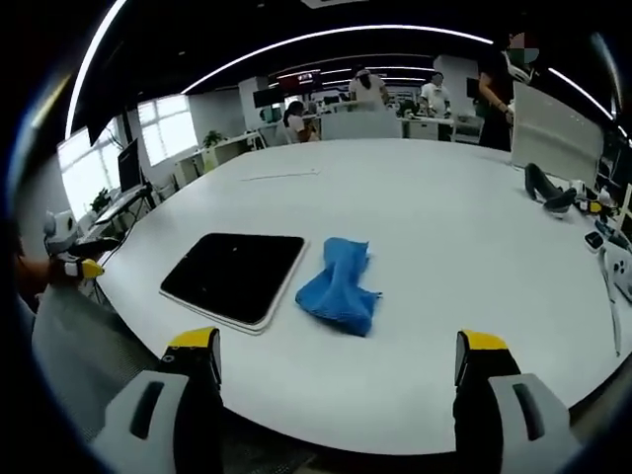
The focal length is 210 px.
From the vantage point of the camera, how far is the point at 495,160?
24.38 inches

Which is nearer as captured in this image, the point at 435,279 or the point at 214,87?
the point at 435,279

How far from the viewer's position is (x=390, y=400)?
0.415 ft

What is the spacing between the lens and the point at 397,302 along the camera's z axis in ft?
0.68

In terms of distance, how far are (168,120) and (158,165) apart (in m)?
1.11

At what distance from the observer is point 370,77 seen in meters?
1.76

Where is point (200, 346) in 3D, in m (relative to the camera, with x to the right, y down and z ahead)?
(-0.061, 0.051, 0.078)

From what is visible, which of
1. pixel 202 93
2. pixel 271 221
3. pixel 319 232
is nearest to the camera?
pixel 319 232

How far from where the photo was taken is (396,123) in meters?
1.04

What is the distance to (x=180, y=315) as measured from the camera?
0.22 meters

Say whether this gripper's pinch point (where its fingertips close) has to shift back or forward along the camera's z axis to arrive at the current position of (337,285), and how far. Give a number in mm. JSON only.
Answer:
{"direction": "forward", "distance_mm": 76}

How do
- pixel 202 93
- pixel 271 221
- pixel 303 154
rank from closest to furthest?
pixel 271 221, pixel 303 154, pixel 202 93

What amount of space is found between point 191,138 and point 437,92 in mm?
5660

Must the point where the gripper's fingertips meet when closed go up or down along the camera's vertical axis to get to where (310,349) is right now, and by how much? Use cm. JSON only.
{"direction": "down", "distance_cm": 4.8}

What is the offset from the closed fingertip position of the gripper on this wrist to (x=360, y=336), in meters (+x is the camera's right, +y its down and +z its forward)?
(0.022, 0.036, 0.054)

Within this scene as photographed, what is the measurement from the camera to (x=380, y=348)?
169 millimetres

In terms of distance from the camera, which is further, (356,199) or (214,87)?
(214,87)

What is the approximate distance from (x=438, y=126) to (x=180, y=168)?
5.15 metres

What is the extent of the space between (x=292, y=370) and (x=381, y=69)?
5488mm

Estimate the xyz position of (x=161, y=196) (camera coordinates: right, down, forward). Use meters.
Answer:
(-3.787, -1.018, 3.585)

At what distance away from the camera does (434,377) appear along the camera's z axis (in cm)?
13.3

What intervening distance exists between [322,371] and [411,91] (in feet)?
17.24

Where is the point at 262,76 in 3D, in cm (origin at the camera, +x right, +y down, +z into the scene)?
(-170.5, -435.1, 405.2)

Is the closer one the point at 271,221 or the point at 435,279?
the point at 435,279

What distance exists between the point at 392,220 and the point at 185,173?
505.4 centimetres

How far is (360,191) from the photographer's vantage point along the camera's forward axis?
449mm

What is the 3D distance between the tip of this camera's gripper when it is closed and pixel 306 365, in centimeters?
7.5
